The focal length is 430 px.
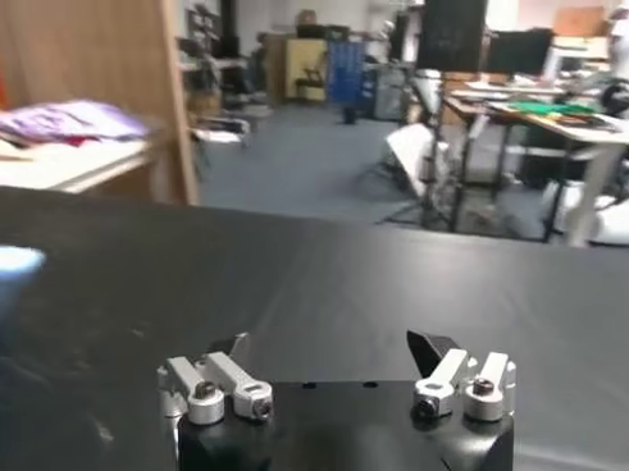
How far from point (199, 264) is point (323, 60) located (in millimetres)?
6706

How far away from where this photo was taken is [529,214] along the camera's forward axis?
2866 millimetres

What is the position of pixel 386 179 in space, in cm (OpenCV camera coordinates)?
(59.3, -46.0, 352.3)

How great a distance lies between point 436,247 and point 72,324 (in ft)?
1.395

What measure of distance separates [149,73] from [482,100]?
1.732 m

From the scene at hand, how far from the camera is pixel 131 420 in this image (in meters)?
0.291

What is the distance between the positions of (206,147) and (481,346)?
4.312 m

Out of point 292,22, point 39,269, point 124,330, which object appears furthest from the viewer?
point 292,22

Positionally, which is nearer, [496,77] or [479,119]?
[479,119]

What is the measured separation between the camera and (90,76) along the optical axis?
1411 mm

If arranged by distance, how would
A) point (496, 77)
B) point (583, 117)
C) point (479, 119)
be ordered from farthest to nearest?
point (496, 77) → point (479, 119) → point (583, 117)

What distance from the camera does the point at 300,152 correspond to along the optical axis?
427.1cm

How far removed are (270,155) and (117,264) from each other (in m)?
3.789

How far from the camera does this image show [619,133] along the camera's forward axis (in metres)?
1.316

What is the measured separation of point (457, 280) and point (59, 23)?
1.482 metres

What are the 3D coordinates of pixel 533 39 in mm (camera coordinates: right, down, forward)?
(1709, -1532, 3314)

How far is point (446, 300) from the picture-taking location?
44.3 cm

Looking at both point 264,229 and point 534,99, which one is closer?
point 264,229

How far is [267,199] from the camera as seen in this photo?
9.978ft

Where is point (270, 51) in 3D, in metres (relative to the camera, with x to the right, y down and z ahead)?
(-0.667, -2.812, 6.510)

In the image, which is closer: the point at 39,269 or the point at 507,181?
the point at 39,269

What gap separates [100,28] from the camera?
1.353m

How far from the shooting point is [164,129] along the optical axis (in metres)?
1.207
